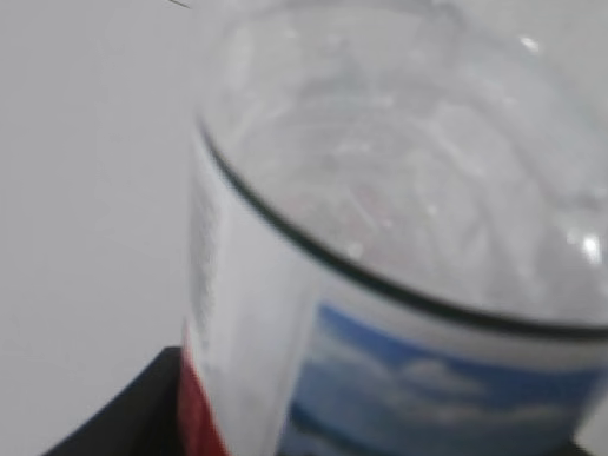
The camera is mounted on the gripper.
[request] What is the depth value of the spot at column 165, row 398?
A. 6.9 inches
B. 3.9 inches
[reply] B
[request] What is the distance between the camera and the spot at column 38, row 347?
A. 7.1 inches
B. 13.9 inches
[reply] B
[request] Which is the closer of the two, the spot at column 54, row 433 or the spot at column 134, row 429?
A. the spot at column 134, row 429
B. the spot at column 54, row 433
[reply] A
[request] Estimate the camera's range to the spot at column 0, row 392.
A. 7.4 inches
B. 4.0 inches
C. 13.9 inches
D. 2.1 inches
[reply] C
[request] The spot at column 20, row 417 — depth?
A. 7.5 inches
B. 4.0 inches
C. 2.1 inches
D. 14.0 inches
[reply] D
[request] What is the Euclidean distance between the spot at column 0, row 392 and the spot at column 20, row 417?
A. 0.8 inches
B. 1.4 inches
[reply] A
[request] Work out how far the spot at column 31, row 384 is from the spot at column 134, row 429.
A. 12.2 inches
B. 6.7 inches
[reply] A
